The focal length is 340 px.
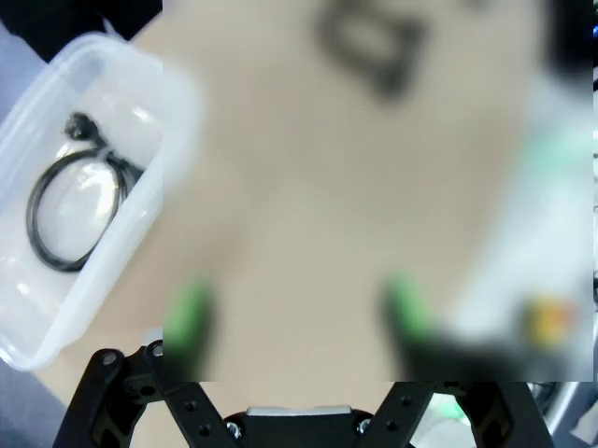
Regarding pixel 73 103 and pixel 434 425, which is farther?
pixel 434 425

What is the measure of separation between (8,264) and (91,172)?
0.579 feet

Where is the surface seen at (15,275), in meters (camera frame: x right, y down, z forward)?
(-0.373, 0.061, 0.331)

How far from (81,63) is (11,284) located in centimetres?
29.4

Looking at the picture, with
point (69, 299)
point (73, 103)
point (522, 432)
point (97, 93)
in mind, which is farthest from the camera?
point (97, 93)

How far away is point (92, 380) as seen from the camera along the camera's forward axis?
8.2 centimetres

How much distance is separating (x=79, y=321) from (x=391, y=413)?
0.35 m

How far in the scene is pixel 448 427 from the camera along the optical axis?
482 mm

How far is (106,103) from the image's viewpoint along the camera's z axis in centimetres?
37.8

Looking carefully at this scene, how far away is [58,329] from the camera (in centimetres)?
24.2

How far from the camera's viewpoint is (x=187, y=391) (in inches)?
3.24

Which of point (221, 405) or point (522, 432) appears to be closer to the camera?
point (522, 432)

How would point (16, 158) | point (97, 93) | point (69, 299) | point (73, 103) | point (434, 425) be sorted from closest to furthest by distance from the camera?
point (69, 299) → point (16, 158) → point (73, 103) → point (97, 93) → point (434, 425)

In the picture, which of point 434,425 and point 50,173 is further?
point 434,425

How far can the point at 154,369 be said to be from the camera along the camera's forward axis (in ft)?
0.30

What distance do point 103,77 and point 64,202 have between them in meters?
0.17

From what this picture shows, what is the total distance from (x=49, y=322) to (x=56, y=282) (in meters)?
0.05

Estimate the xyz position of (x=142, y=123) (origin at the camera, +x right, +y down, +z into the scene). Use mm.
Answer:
(-198, -135, 385)

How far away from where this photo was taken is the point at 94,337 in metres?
0.34

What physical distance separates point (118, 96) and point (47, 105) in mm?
100

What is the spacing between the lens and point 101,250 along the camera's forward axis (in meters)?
0.26

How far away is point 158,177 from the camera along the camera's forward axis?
0.28m

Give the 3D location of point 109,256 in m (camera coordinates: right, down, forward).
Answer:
(-0.172, 0.024, 0.275)
